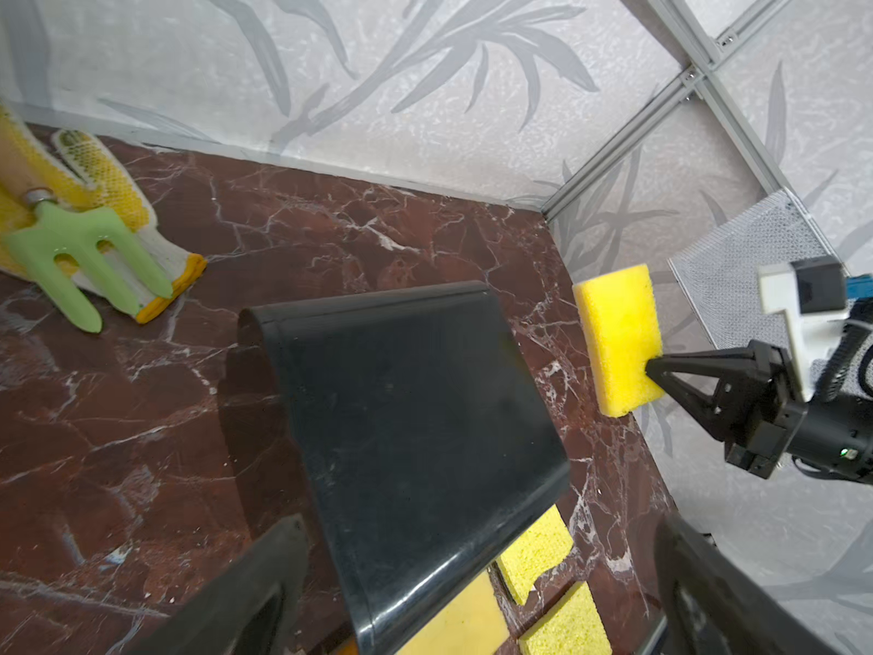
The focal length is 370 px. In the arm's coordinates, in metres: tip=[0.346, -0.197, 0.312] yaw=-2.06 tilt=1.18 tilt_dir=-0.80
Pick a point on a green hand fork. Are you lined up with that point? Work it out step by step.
Green hand fork: at (67, 233)
Going straight down, the gripper lands at: (332, 563)
Offset right in the image ≈ -0.210 m
Offset up in the image ≈ 0.216 m
Image right, in the arm's axes = (cos(yaw), sin(yaw)) = (cos(-2.06), sin(-2.06)) = (-0.470, -0.883)
Image up, in the arm's axes = (-sin(yaw), cos(yaw)) = (0.883, -0.470)
Move = offset right × image right + offset up × image up = -0.210 × (-0.470, -0.883) + 0.216 × (0.883, -0.470) = (0.289, 0.084) m
Goal = tip + move = (0.346, -0.197) + (0.289, 0.084) = (0.635, -0.113) m
Length of the move = √(0.289² + 0.084²) = 0.301 m
Lined up (within 0.02 m)? 0.301 ≥ 0.02, so no
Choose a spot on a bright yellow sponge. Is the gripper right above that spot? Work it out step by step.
Bright yellow sponge: at (613, 298)
Going straight down, the gripper lands at: (332, 563)
Offset right in the image ≈ 0.180 m
Offset up in the image ≈ 0.188 m
Image right, in the arm's axes = (cos(yaw), sin(yaw)) = (cos(-2.06), sin(-2.06)) = (-0.470, -0.883)
Image up, in the arm's axes = (-sin(yaw), cos(yaw)) = (0.883, -0.470)
Move = offset right × image right + offset up × image up = 0.180 × (-0.470, -0.883) + 0.188 × (0.883, -0.470) = (0.081, -0.247) m
Goal = tip + move = (0.346, -0.197) + (0.081, -0.247) = (0.427, -0.444) m
Length of the move = √(0.081² + (-0.247)²) = 0.260 m
Lined up (within 0.02 m)? 0.260 ≥ 0.02, so no
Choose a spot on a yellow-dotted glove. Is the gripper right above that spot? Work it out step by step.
Yellow-dotted glove: at (111, 189)
Going straight down, the gripper lands at: (332, 563)
Offset right in the image ≈ -0.209 m
Offset up in the image ≈ 0.273 m
Image right, in the arm's axes = (cos(yaw), sin(yaw)) = (cos(-2.06), sin(-2.06)) = (-0.470, -0.883)
Image up, in the arm's axes = (-sin(yaw), cos(yaw)) = (0.883, -0.470)
Move = offset right × image right + offset up × image up = -0.209 × (-0.470, -0.883) + 0.273 × (0.883, -0.470) = (0.339, 0.056) m
Goal = tip + move = (0.346, -0.197) + (0.339, 0.056) = (0.685, -0.141) m
Length of the move = √(0.339² + 0.056²) = 0.344 m
Lined up (within 0.02 m)? 0.344 ≥ 0.02, so no
